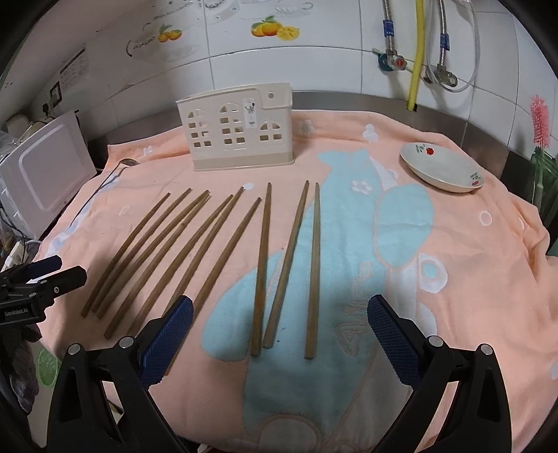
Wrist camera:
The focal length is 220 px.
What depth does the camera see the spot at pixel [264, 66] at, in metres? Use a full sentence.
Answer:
The z-distance from the camera to the spot at pixel [264, 66] is 0.351 m.
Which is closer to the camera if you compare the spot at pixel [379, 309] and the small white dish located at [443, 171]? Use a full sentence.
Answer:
From the camera's viewpoint, the closer of the spot at pixel [379, 309] and the small white dish located at [443, 171] is the spot at pixel [379, 309].
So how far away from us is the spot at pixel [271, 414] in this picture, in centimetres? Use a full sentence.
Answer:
The spot at pixel [271, 414] is at a depth of 11.3 cm.
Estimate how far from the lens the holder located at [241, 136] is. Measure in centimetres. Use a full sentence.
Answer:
From the viewpoint of this photo, the holder located at [241, 136] is 32.4 cm away.
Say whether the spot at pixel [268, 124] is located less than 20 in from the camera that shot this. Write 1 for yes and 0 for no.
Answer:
1
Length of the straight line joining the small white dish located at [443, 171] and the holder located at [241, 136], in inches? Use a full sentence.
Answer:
From the small white dish located at [443, 171] to the holder located at [241, 136] it is 15.5 in.
